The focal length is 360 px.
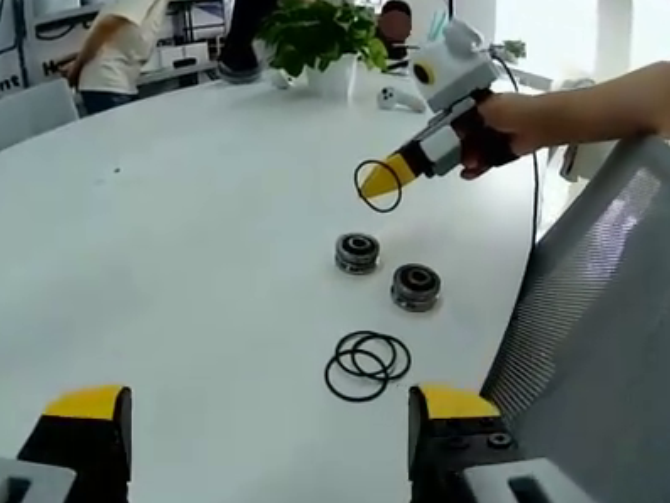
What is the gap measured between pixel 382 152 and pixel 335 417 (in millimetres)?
464

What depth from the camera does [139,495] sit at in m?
0.15

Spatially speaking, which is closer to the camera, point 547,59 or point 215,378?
point 215,378

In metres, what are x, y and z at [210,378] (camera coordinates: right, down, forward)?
(-0.084, 0.090, 0.225)

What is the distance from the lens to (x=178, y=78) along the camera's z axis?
7.451 feet

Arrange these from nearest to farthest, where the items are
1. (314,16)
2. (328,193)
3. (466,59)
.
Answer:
(466,59)
(328,193)
(314,16)

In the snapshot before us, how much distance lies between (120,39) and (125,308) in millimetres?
1224

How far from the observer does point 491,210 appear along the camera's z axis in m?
0.44

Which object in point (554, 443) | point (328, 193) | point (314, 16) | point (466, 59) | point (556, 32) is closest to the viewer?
point (554, 443)

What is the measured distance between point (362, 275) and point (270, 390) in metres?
0.14

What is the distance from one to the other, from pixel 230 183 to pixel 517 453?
0.46 meters

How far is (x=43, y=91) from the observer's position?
0.76m

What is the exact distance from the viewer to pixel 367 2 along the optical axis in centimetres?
345.8

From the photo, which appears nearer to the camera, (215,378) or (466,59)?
(215,378)

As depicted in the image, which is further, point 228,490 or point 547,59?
point 547,59

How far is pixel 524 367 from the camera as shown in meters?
0.26

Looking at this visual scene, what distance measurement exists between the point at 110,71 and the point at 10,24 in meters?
1.52

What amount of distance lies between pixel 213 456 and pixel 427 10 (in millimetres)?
5879

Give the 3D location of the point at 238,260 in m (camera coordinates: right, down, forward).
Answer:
(-0.092, 0.009, 0.334)

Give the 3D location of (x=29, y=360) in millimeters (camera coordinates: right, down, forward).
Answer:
(-245, 96, 203)

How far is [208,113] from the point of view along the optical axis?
78.8 centimetres

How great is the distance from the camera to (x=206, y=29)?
241.5cm

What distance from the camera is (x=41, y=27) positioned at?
4.293 ft
